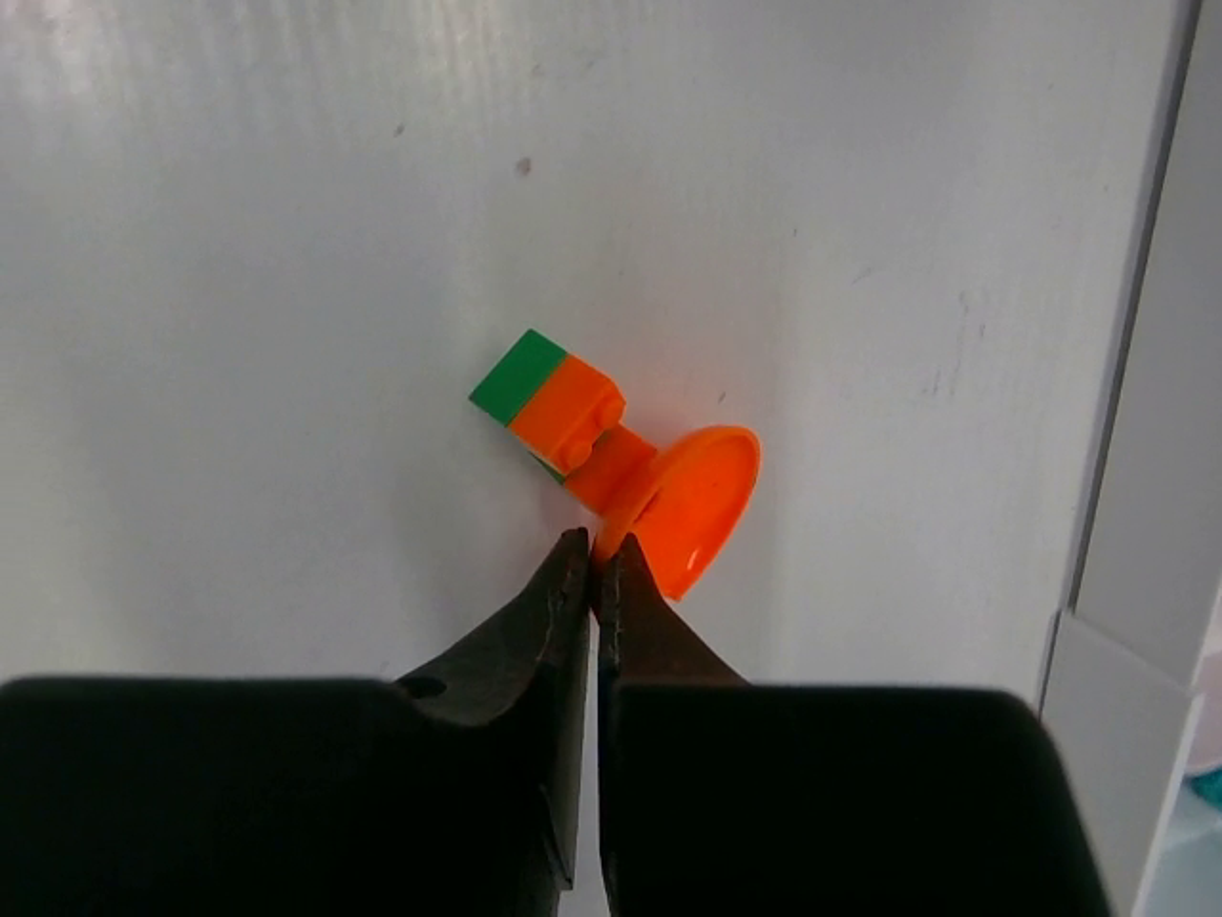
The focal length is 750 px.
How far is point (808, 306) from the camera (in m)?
0.168
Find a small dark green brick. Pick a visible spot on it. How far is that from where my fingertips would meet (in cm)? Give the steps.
Where the fingertips would meet: at (599, 548), depth: about 14.9 cm
Small dark green brick: at (531, 358), depth: about 12.3 cm
Forward = object depth - fingertip depth = 12.3 - 14.9 = -2.6 cm
Right of the fingertips: about -1.0 cm
Down from the fingertips: about -3.4 cm
Straight-line distance = sqrt(forward^2 + right^2 + down^2) = sqrt((-2.6)^2 + (-1.0)^2 + (-3.4)^2) = 4.4 cm
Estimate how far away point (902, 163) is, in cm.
16.3
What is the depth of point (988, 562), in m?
0.213
